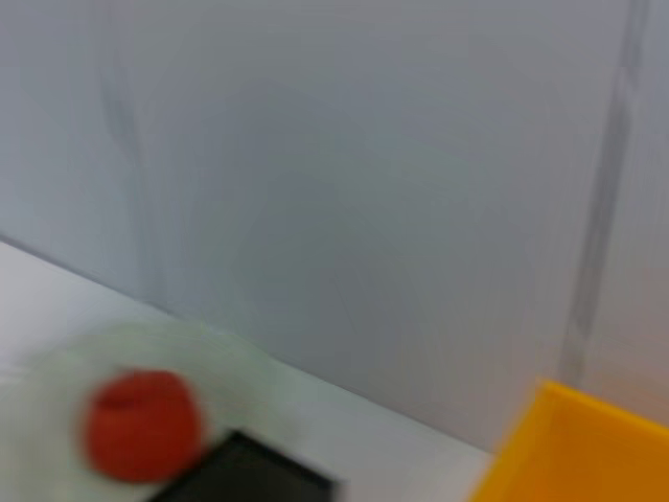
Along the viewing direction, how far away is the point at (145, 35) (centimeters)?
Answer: Somewhere near 50.1 cm.
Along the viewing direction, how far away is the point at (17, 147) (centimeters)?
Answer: Somewhere near 68.7 cm.
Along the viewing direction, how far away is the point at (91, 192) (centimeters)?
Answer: Somewhere near 64.3 cm.
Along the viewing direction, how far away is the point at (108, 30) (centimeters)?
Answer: Somewhere near 52.4 cm.
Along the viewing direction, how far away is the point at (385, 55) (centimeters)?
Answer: Somewhere near 39.0 cm.
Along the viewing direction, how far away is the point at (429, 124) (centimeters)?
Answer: Somewhere near 39.5 cm.
